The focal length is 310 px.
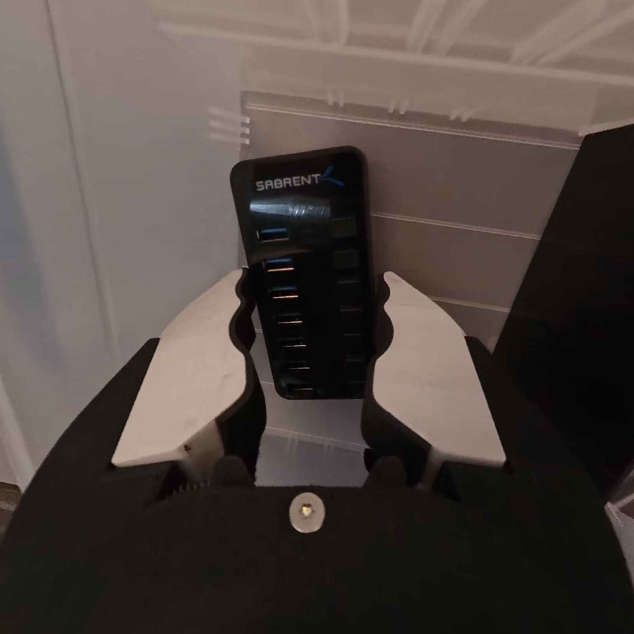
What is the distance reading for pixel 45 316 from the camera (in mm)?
182

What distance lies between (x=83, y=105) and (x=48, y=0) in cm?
3.5

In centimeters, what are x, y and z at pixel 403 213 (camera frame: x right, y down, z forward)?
(3.7, -4.5, 13.0)

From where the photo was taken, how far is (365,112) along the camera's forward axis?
0.376 ft

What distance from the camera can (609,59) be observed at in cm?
9.9

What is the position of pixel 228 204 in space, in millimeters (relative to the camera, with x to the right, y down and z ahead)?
(-40, -52, 138)

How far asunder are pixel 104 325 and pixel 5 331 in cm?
7.0

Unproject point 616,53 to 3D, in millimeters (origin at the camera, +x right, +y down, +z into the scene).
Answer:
(101, -89, 98)

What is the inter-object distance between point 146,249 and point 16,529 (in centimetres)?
12.6

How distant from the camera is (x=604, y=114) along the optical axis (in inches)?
4.19

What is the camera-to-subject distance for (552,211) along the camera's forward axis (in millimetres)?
123

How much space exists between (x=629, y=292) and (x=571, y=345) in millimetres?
25

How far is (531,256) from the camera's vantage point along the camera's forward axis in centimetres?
13.2

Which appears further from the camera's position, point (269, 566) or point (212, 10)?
point (212, 10)

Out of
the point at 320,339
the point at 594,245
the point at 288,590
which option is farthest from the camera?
the point at 320,339

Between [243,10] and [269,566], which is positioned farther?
[243,10]

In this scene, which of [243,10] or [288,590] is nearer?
[288,590]

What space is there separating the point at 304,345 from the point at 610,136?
5.16 inches

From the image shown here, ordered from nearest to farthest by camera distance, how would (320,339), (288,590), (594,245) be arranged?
(288,590)
(594,245)
(320,339)

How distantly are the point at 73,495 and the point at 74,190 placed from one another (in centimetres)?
14.5

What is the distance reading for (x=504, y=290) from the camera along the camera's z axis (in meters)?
0.140

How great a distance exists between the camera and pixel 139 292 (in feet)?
0.543

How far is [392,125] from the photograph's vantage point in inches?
4.55
